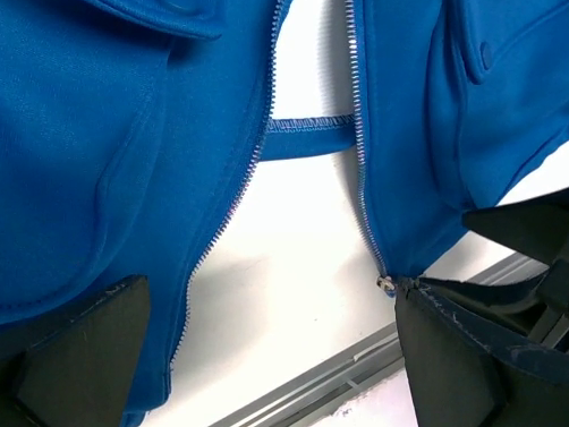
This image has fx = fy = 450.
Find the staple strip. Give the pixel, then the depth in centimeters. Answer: I can't see the staple strip here.
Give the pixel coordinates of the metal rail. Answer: (272,408)
